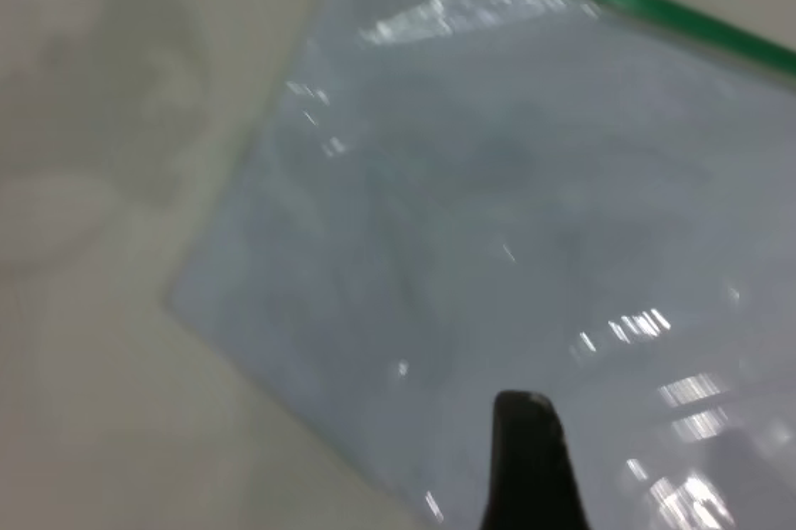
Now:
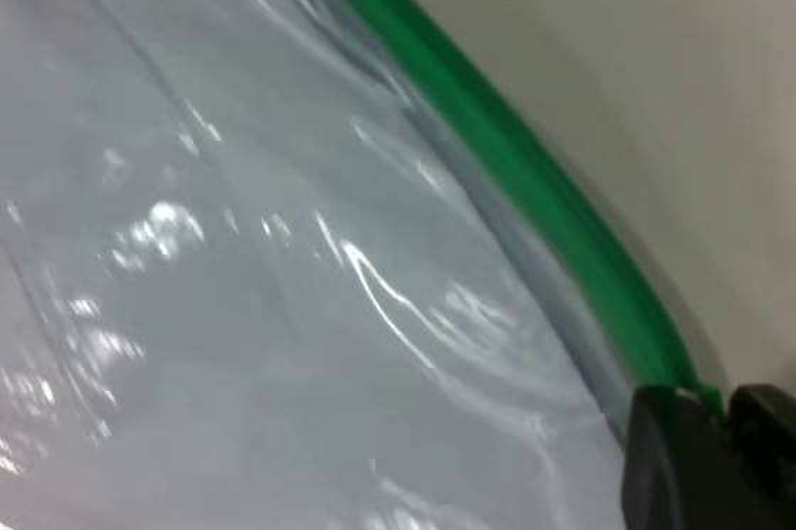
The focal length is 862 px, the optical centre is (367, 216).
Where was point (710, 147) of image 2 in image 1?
out of view
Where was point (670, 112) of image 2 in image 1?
[793, 18]
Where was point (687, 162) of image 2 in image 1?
out of view
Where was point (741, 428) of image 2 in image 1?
on the gripper
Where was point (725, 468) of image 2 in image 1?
on the gripper
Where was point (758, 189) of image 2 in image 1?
out of view
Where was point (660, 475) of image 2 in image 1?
on the gripper
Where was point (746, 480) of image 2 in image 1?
on the gripper
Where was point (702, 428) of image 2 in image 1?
on the gripper
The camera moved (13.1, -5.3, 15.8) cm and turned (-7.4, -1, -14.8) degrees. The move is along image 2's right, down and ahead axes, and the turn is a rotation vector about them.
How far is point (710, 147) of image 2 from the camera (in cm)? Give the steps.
In image 1: out of view, so can't triangulate
Depth by eye ≈ 15.6 cm
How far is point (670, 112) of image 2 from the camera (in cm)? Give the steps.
In image 1: (793, 18)
Lens distortion: small
With the camera's turn undone = (793, 18) rotated by (7.4, 1, 14.8) degrees = (878, 20)
Disparity in x = 878 − 670 = 208 px
Pixels from centre = 878 − 367 = 511 px
Depth = (focal length × move right − pixels from centre × move ahead) / disparity = (862 × 13.1 − 511 × 15.8) / 208 = (11292.2 − 8073.8) / 208 = 3218.4 / 208 = 15.5 cm
